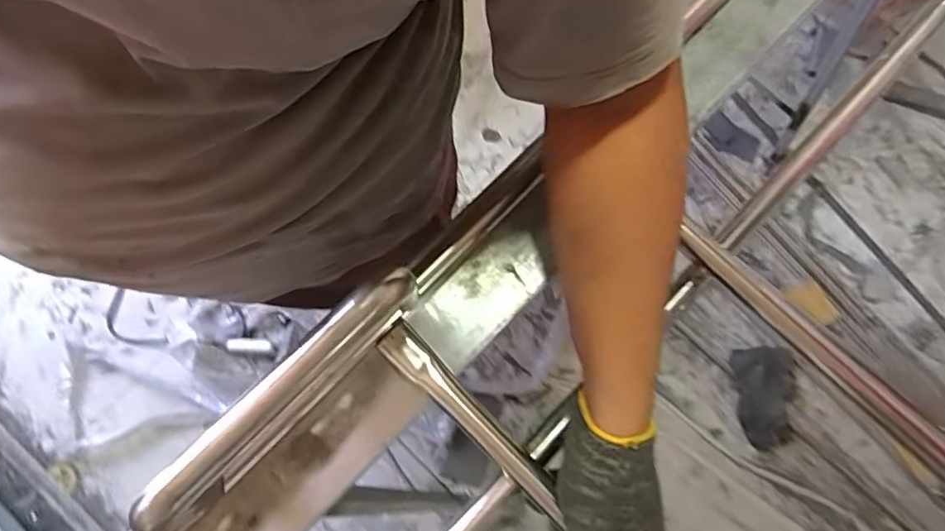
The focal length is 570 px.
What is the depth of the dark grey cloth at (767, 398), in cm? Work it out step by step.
Edges: (759, 345), (773, 448)
Real span ≈ 25.7 cm
Span in the image = √((773 - 759)² + (448 - 345)²) = 104 px
Distance = focal length × real span / span in the image = 570 × 25.7 / 104 = 140.9 cm
